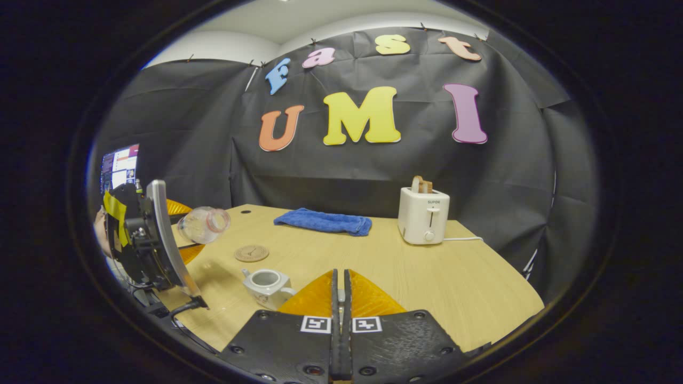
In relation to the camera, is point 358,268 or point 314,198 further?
point 314,198

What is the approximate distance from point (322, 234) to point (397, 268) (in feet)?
0.881

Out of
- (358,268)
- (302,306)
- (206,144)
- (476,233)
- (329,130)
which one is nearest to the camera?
(302,306)

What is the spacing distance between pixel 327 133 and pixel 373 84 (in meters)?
0.341

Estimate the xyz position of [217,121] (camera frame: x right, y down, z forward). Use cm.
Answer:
(-90.9, -75.5, 93.8)

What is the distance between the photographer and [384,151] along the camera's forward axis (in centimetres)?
62.4

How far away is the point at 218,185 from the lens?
104.2cm

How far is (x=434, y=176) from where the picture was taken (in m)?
0.558

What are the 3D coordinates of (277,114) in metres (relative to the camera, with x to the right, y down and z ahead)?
(-0.360, -0.646, 0.871)

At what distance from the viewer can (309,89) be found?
2.486 feet

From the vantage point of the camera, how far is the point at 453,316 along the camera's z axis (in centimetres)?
16.6

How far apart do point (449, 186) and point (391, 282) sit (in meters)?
0.477

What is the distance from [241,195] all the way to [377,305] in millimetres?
1202

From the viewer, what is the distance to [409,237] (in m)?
0.442

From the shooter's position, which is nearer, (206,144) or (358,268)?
(358,268)

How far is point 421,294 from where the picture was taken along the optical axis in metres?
0.237

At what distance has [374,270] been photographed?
0.333m

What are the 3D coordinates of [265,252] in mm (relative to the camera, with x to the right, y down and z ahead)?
(-176, 119, 391)

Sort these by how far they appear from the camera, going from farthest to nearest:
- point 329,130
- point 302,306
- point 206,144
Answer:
point 206,144, point 329,130, point 302,306

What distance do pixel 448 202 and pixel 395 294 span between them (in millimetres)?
295

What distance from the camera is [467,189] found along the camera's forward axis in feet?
1.703

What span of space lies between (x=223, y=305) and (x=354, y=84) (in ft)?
3.170
